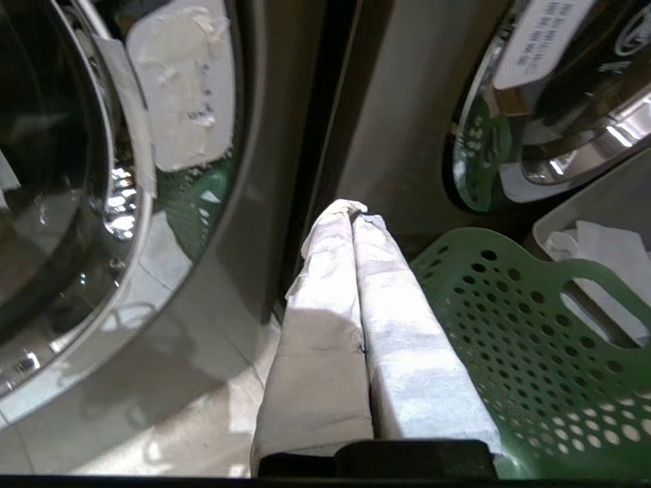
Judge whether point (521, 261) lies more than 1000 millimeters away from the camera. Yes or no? No
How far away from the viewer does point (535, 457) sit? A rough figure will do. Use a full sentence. The image puts point (535, 457) at a depth of 664 millimeters.
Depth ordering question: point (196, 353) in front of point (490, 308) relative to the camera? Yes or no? Yes
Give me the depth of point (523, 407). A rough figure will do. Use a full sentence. From the lens, point (523, 407) is about 651 millimeters away.
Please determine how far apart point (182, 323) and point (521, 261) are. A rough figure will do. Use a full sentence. The straight-line distance between point (182, 323) and point (521, 261) is 398 millimeters.
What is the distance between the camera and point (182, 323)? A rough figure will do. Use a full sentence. The camera sees point (182, 323) at a depth of 408 millimeters.
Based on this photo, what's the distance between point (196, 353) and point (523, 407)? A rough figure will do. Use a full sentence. The segment joining point (196, 353) and point (523, 407) has a length of 478 millimeters.
